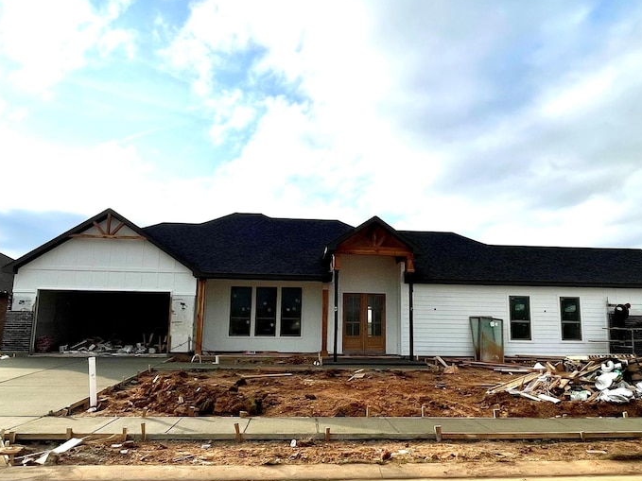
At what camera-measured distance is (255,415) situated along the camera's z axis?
8468 mm

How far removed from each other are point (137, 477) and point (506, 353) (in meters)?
15.3

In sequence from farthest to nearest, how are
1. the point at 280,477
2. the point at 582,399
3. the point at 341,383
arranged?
the point at 341,383, the point at 582,399, the point at 280,477

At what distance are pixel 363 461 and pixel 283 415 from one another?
108 inches

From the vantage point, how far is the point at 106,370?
44.7ft

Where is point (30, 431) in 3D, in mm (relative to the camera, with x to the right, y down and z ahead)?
(-4373, 2902, 7189)

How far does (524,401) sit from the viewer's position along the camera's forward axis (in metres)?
9.69

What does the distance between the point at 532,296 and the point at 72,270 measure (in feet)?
57.8

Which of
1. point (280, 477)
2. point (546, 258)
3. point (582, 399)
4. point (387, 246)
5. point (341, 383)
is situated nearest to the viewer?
point (280, 477)

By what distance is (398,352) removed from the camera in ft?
57.5

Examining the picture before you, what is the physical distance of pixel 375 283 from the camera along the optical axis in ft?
60.2

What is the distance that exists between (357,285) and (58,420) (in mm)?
11935

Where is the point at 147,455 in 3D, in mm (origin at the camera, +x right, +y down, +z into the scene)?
(-2364, 2961, 6437)

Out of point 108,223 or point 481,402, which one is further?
point 108,223

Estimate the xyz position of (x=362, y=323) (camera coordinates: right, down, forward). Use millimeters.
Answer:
(1668, 3292, 18063)

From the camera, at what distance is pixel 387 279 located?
18426 mm

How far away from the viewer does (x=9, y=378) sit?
40.6 ft

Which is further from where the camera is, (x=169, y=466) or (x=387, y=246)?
(x=387, y=246)

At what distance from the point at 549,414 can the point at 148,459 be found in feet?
23.8

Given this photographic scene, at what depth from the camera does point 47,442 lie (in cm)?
699

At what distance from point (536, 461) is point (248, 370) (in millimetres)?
9623

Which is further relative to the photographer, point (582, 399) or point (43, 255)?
point (43, 255)

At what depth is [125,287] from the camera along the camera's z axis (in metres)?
17.4
